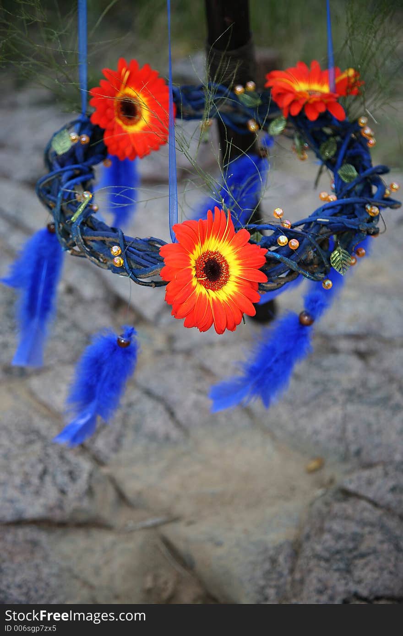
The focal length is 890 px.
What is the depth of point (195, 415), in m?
1.03
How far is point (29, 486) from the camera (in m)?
0.92
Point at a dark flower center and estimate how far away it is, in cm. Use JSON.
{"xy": [212, 270], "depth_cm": 69.9}
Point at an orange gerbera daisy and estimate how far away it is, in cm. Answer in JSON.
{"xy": [212, 272], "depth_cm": 69.9}
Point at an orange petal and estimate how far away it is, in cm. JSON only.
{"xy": [218, 315], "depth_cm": 69.1}
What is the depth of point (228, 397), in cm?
86.1
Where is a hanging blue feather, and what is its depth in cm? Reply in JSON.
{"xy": [275, 353], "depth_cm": 84.0}
